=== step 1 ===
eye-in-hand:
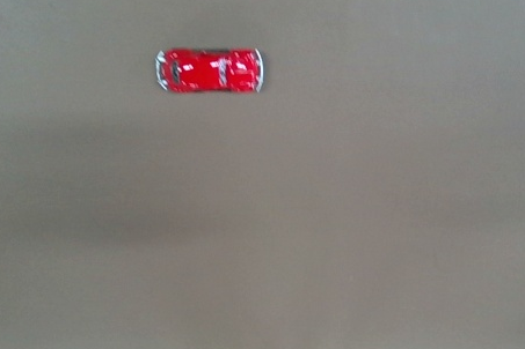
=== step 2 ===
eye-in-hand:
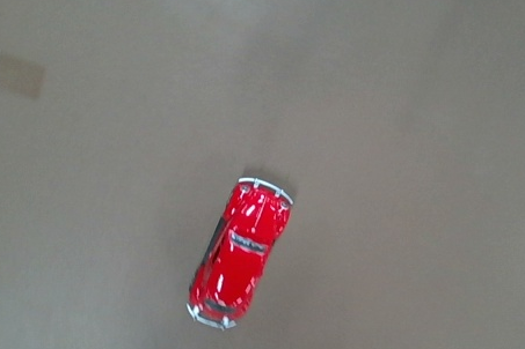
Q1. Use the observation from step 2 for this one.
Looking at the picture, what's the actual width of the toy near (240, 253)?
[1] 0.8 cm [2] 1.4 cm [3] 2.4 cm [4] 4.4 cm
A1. [4]

